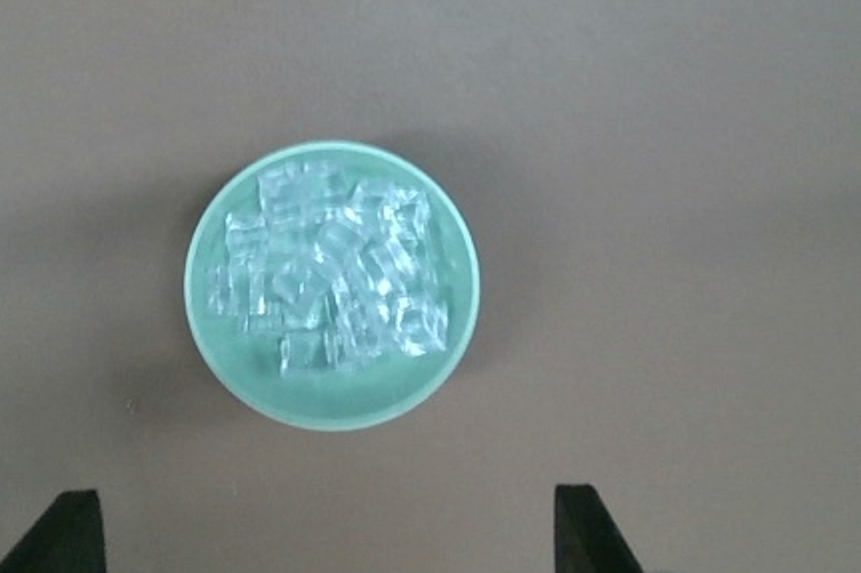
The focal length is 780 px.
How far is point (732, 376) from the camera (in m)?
0.422
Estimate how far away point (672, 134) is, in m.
0.401
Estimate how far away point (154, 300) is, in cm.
40.6
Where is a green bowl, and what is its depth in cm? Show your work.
Location: (328, 402)
Opposite edges: (184, 286), (478, 286)
Size in the image = 478 - 184 = 294 px
Real size: about 13.7 cm
Depth = focal length * real size / size in the image = 780 * 13.7 / 294 = 36.3 cm
